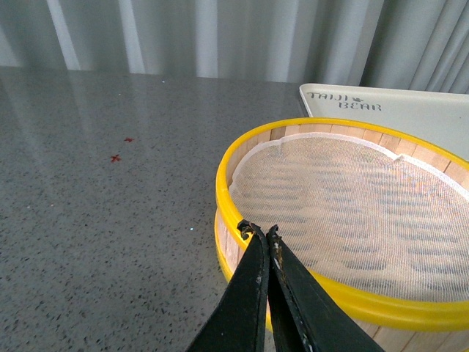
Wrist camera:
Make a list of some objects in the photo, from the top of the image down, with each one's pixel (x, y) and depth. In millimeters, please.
1. white tray: [344, 94], 600 mm
2. yellow rimmed round basket: [378, 215], 246 mm

